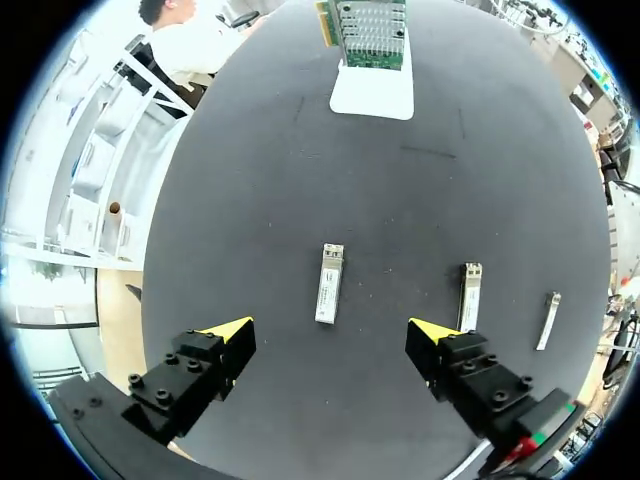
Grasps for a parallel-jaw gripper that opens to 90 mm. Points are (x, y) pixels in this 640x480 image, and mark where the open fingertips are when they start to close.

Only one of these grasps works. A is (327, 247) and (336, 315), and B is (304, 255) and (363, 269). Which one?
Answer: B

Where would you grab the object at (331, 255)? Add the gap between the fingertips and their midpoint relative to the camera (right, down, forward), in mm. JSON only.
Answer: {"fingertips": [[306, 280], [355, 288]], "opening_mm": 37, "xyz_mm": [1, 29, 151]}

